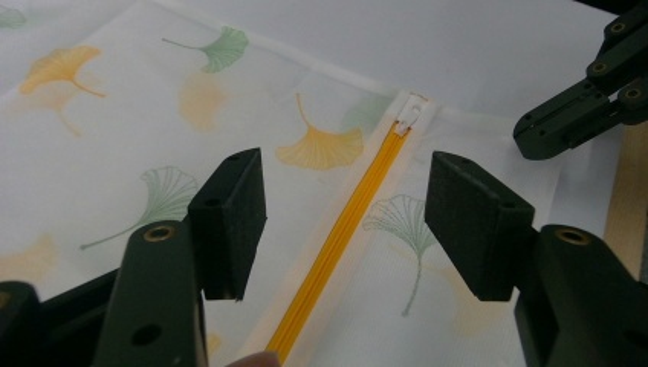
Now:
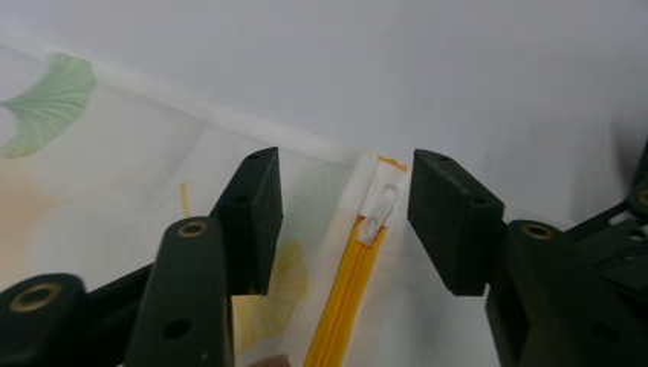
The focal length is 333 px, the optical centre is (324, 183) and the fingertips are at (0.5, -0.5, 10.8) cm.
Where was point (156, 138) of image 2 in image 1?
[280, 73]
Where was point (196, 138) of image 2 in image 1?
[302, 76]
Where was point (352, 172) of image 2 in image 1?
[391, 102]
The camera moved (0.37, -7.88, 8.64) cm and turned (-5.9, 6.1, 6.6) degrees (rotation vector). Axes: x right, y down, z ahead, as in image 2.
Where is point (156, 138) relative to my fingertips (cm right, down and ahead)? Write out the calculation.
Same point in image 1: (280, 73)
Lens distortion: small
Corrected for the turn = (280, 73) rotated by (5.9, -6.1, -6.6) degrees = (225, 39)
Shift in y = 39 - 138 = -99 px
Pixels from centre = 39 - 183 = -144 px
Depth = (focal length * move down - pixels from centre * move ahead) / shift = (333 * (-7.88) - (-144) * 8.64) / (-99) = (-2624.04 - (-1244.16)) / (-99) = -1379.88 / (-99) = 13.9 cm
Right of the camera = (x - centre x) * depth / focal length = (156 - 324) * 13.9 / 333 = -7.0 cm
Down from the camera = (y - centre y) * depth / focal length = (138 - 183) * 13.9 / 333 = -1.9 cm
From the fingertips = (right, down, depth) - fingertips = (-7.0, -1.9, 13.9) - (0.5, -0.5, 10.8) = (-7.5, -1.4, 3.1) cm
Between the fingers? no
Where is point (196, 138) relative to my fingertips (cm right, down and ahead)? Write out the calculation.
Same point in image 1: (302, 76)
Lens distortion: small
Corrected for the turn = (302, 76) rotated by (5.9, -6.1, -6.6) degrees = (249, 40)
Shift in y = 40 - 138 = -98 px
Pixels from centre = 40 - 183 = -143 px
Depth = (focal length * move down - pixels from centre * move ahead) / shift = (333 * (-7.88) - (-143) * 8.64) / (-98) = (-2624.04 - (-1235.52)) / (-98) = -1388.52 / (-98) = 14.2 cm
Right of the camera = (x - centre x) * depth / focal length = (196 - 324) * 14.2 / 333 = -5.5 cm
Down from the camera = (y - centre y) * depth / focal length = (138 - 183) * 14.2 / 333 = -1.9 cm
From the fingertips = (right, down, depth) - fingertips = (-5.5, -1.9, 14.2) - (0.5, -0.5, 10.8) = (-6.0, -1.4, 3.4) cm
Between the fingers? no
